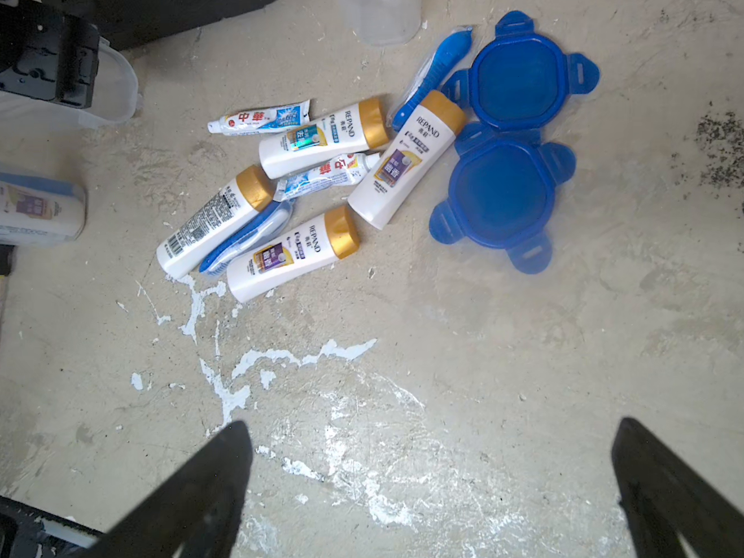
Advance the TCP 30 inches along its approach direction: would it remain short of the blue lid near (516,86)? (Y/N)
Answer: N.
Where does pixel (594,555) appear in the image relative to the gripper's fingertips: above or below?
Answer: Below.
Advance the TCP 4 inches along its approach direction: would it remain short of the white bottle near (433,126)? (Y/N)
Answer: Y.
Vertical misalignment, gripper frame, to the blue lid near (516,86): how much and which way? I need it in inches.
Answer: up 1.6
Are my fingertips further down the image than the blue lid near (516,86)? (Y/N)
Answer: Y.
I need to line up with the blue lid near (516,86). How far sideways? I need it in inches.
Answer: right 2.9
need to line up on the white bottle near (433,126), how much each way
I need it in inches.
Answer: right 0.1, up 0.6
